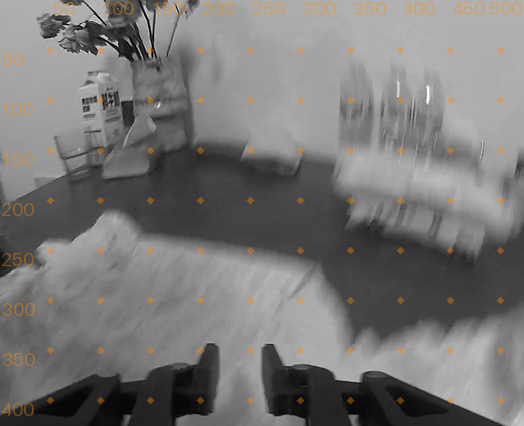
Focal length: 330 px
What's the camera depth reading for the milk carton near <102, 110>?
About 66.6 cm.
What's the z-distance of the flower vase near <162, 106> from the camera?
73.9 cm, roughly.
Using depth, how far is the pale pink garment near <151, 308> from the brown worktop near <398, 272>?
My estimate is 25.7 cm.
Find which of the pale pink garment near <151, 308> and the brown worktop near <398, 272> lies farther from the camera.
the brown worktop
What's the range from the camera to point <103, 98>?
It's about 66.1 cm away.
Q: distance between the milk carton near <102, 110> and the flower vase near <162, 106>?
The distance is about 14.3 cm.
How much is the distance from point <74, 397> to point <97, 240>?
Best guess: 34.2 cm.
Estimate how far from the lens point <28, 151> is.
122.9 cm, roughly.
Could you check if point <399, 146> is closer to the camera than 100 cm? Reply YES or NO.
YES
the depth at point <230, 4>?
Close to 67.9 cm.
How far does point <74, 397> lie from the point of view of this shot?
Depth: 6.3 cm.
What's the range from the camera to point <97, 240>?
The depth is 36.9 cm.
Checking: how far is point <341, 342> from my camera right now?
24.7 cm, roughly.
